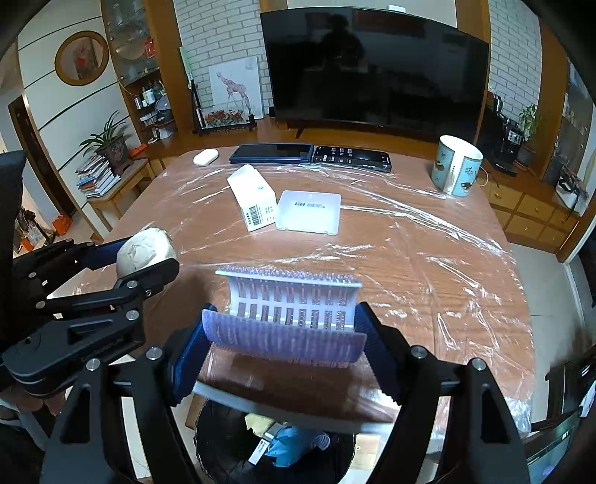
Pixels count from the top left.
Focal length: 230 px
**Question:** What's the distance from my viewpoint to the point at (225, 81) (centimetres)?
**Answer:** About 134.3 centimeters.

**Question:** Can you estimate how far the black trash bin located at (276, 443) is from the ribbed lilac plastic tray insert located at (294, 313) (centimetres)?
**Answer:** About 37.1 centimeters.

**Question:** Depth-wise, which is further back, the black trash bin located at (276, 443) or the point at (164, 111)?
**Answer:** The point at (164, 111).

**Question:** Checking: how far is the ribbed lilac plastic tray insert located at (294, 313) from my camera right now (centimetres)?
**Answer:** About 11.7 centimeters.

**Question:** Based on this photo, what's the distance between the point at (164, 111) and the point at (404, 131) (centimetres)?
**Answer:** About 174.5 centimeters.

